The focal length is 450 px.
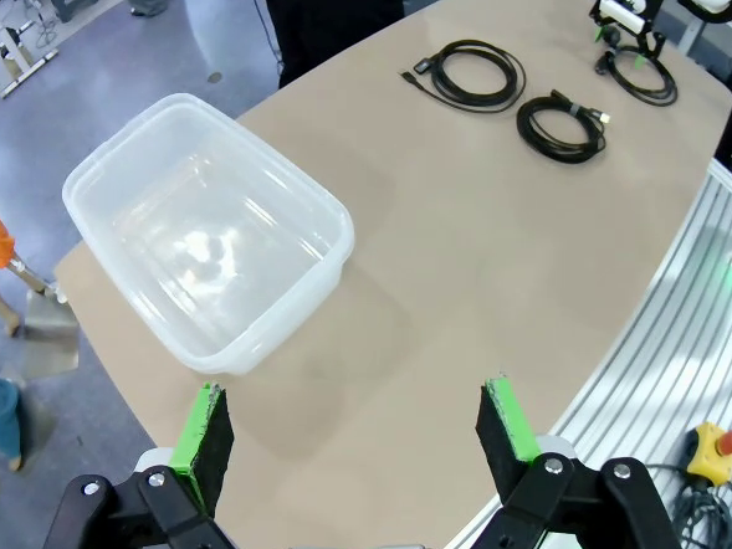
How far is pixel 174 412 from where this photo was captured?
45.2cm

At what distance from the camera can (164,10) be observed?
2.385 metres

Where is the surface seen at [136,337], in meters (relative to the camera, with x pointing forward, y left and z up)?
(0.491, 0.276, -0.075)

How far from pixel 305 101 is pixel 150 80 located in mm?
1912

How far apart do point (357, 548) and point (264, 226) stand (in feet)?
1.259

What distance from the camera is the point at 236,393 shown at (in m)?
0.462

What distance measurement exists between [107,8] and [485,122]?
3305 millimetres

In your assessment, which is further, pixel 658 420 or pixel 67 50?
pixel 67 50

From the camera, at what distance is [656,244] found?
53.4 cm

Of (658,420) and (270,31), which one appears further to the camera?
(270,31)

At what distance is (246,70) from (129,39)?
1.026 metres

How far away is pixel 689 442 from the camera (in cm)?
54.5

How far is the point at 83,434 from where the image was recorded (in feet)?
4.192

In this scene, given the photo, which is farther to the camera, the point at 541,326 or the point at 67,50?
the point at 67,50

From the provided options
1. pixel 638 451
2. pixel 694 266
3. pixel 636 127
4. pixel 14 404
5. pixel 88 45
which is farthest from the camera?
pixel 88 45

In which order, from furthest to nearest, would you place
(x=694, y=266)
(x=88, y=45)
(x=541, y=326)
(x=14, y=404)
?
(x=88, y=45) → (x=14, y=404) → (x=694, y=266) → (x=541, y=326)

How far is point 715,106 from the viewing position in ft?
2.202

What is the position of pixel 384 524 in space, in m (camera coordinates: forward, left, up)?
(0.401, -0.020, -0.248)

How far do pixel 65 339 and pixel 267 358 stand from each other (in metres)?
1.407

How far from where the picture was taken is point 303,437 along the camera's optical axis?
441 mm

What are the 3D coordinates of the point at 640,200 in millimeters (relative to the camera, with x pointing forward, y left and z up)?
(565, -398, 107)

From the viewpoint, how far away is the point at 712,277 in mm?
668

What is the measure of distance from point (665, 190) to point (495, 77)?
1.072ft
